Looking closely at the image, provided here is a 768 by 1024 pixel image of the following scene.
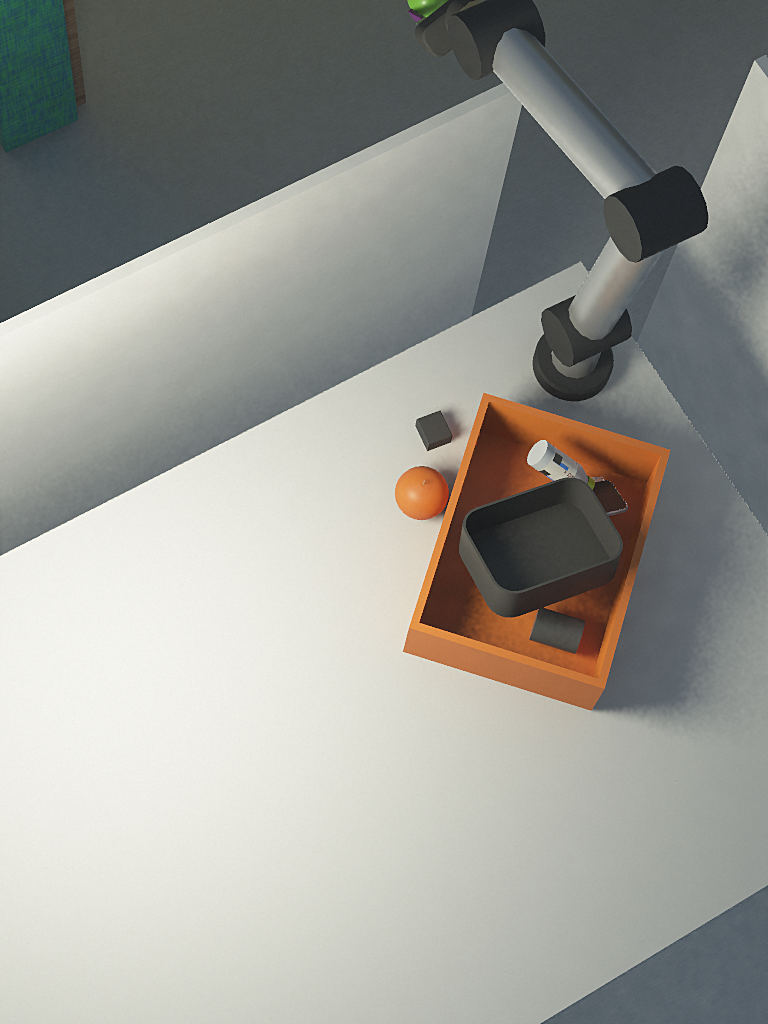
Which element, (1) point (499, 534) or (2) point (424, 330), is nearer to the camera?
(1) point (499, 534)

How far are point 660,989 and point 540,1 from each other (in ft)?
7.228

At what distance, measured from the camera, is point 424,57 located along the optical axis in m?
4.604

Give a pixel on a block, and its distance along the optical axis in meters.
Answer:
(433, 430), 3.258 meters

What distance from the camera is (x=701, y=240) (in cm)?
354.9

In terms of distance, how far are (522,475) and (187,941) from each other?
2.923 ft

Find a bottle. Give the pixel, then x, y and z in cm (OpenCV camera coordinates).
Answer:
(556, 463), at (26.2, -7.4, 314.8)

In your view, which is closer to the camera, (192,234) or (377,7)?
(192,234)

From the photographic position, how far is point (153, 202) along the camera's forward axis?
4.427 metres

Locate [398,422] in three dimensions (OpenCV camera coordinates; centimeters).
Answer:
(2.3, -14.2, 329.1)

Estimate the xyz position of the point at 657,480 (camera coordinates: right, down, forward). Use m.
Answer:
(0.417, -0.048, 3.154)

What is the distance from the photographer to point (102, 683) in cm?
310.5

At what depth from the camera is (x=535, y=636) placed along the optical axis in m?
3.134

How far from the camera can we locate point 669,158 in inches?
179.26

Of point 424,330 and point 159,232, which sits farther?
point 159,232

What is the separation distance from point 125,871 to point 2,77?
1878mm

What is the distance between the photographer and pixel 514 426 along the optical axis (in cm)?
323.6

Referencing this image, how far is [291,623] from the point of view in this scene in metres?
3.159

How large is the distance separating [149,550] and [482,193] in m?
0.903
